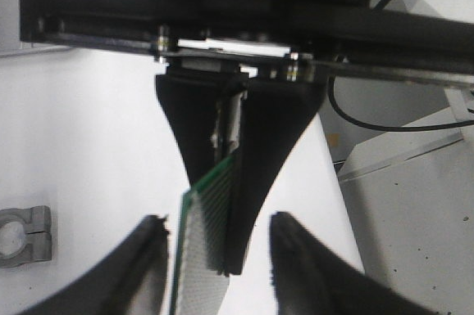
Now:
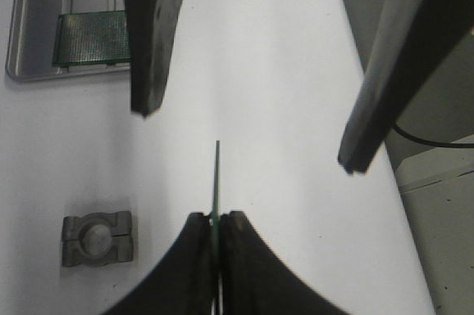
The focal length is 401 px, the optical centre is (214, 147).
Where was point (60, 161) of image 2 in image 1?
out of view
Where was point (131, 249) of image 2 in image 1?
[49, 248]
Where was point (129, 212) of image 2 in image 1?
[47, 207]
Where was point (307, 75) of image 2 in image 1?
hidden
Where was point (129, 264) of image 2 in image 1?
[47, 264]
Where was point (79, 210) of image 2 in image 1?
out of view
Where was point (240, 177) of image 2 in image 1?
[171, 164]
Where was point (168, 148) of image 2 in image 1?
[93, 135]
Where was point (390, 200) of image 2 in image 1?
[327, 182]
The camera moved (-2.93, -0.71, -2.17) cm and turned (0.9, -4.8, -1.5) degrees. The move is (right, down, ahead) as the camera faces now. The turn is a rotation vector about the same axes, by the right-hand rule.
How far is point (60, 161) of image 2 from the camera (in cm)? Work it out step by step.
In image 1: out of view, so can't triangulate
Depth ≈ 34.9 cm
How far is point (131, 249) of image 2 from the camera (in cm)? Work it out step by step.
In image 1: (49, 248)
Lens distortion: small
With the camera's turn undone = (49, 248) rotated by (-0.9, 4.8, 1.5) degrees = (84, 248)
Shift in x = 84 - 131 = -47 px
Pixels from centre = 84 - 214 = -130 px
Depth = (focal length * move right - pixels from centre * move ahead) / shift = (401 * (-2.93) - (-130) * (-2.17)) / (-47) = (-1174.93 - 282.1) / (-47) = -1457.03 / (-47) = 31.0 cm
